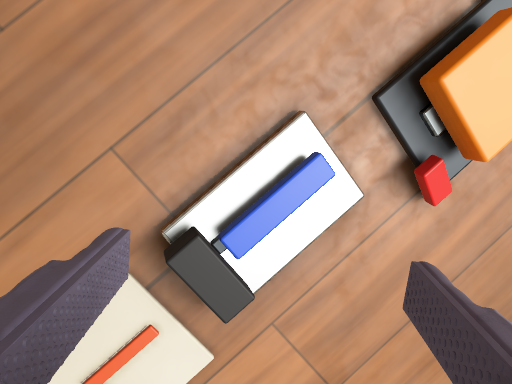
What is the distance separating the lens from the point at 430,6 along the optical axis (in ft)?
1.568

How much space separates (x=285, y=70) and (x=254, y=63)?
0.033 metres

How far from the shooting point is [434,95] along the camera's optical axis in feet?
1.480

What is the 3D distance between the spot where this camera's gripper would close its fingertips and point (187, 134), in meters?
0.257

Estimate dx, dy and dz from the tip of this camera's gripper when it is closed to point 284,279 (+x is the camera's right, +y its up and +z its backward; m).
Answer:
(0.026, -0.062, -0.290)

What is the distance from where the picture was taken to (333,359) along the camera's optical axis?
53.4cm

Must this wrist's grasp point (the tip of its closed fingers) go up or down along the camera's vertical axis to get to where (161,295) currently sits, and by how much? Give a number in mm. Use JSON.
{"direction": "down", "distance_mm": 72}

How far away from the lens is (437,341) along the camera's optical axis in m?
0.166

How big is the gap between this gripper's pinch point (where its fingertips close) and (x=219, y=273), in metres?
0.221

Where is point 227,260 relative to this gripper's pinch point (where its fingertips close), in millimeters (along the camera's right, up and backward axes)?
(-35, -34, -249)

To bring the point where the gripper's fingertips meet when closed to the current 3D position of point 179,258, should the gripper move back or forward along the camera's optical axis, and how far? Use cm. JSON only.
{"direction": "forward", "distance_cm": 19.9}

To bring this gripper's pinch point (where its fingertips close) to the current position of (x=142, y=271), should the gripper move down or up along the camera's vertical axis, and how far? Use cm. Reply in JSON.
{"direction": "down", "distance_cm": 4.5}

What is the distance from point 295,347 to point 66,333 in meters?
0.415

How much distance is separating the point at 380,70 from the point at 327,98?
0.222ft

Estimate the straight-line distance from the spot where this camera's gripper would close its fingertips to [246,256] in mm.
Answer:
256

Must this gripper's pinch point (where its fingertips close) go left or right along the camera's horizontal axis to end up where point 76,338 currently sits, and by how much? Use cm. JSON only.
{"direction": "left", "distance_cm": 6.6}

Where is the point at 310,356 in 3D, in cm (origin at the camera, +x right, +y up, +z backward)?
(6.5, -19.5, -52.4)

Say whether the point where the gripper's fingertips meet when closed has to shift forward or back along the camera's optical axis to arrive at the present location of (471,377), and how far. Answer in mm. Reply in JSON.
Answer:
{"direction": "back", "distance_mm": 64}

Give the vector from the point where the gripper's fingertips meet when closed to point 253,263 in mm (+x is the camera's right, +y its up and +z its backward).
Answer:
(-8, -39, -258)

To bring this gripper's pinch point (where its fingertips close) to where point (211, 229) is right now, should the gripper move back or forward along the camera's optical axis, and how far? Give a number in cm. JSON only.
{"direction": "forward", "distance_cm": 23.8}
